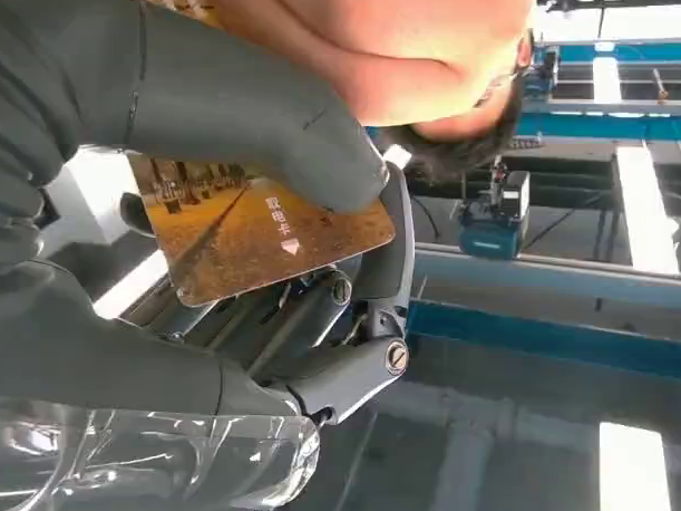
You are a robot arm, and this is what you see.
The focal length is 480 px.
Tell me the distance from the camera to the spot at (474, 422).
a) 347 cm b) 199 cm c) 65 cm d) 114 cm
Answer: b) 199 cm
How much distance separates the camera from the spot at (619, 198)?
a) 164 cm b) 280 cm c) 478 cm
Answer: b) 280 cm
How far away does the spot at (408, 483) sit from the point where this was shot?
a) 184 cm b) 93 cm c) 131 cm
Answer: a) 184 cm
How much distance separates the camera from the spot at (468, 225)?
a) 25 cm b) 52 cm c) 107 cm d) 221 cm
Answer: d) 221 cm
What distance separates the spot at (399, 420) from the camera?
a) 206 cm b) 107 cm
Answer: a) 206 cm
